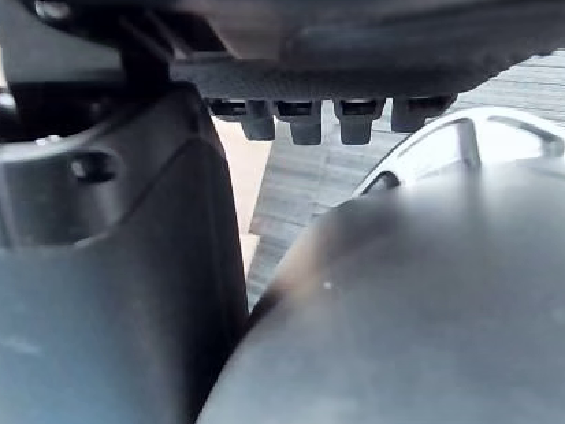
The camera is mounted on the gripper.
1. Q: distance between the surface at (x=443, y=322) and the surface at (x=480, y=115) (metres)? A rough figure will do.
0.16m
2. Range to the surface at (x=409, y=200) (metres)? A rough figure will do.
0.10m
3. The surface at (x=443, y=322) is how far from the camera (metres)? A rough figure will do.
0.06m
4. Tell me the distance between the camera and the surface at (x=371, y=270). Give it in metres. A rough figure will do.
0.08m
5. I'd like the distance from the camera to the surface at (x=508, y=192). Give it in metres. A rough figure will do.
0.10m
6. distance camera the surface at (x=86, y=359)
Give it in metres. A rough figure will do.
0.06m
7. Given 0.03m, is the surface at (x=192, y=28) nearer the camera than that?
no
